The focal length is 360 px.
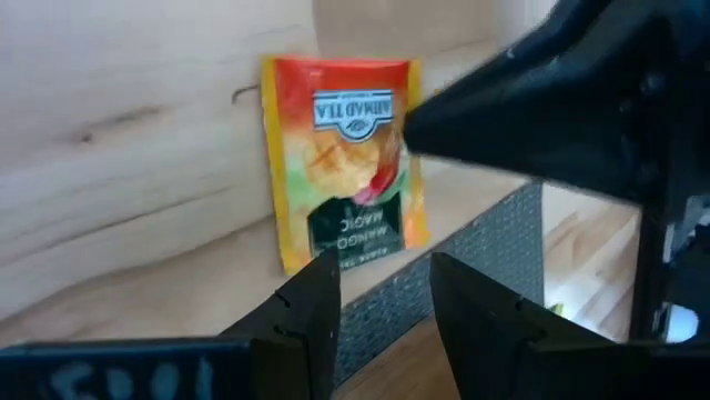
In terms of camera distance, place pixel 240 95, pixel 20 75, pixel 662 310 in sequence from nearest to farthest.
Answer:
1. pixel 20 75
2. pixel 240 95
3. pixel 662 310

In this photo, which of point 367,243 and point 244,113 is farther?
point 367,243

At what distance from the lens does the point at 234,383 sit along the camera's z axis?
0.037 metres

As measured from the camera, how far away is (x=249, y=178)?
0.356 ft

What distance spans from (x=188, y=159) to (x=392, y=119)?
0.073m

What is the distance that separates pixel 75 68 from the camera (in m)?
0.080

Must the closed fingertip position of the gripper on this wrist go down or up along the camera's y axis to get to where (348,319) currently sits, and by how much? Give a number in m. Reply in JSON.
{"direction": "down", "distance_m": 0.027}

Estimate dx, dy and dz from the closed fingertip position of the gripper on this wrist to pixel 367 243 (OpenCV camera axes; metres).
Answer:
(-0.006, -0.003, 0.032)

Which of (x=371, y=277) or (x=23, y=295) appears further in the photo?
(x=371, y=277)

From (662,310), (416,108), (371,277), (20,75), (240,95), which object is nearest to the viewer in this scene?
(20,75)

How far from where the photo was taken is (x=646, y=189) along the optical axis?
0.324 feet

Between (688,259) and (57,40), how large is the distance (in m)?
0.505

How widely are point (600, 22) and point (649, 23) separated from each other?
17 millimetres

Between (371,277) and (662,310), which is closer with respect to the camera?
(371,277)

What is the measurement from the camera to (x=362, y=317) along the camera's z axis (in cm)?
14.8

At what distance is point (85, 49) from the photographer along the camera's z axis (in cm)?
8.0

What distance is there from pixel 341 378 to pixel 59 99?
0.131m

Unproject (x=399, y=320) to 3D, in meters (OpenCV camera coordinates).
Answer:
(0.019, 0.053, 0.162)

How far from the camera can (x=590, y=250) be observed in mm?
288

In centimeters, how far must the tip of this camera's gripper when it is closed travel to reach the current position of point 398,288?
5.2

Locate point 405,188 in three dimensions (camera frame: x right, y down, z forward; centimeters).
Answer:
(1.9, -0.6, 14.8)

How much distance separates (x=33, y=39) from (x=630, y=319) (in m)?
0.522

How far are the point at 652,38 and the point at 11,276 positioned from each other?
0.499 ft

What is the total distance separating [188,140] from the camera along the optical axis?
0.096 meters

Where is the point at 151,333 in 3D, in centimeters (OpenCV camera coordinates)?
(-5.8, 3.7, 10.0)

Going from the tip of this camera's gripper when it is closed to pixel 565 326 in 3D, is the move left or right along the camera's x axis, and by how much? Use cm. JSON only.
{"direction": "right", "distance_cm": 2.7}

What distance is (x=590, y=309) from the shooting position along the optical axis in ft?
1.033
